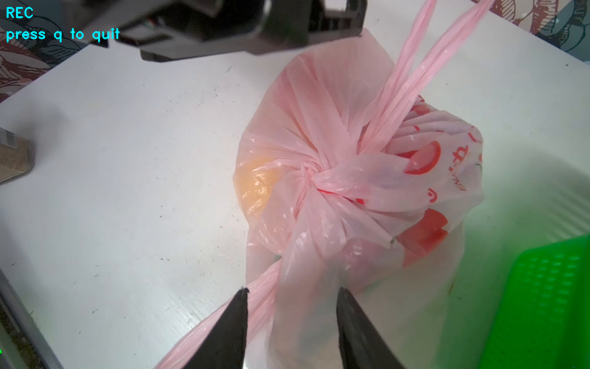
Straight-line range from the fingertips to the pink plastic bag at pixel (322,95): 0.128m.
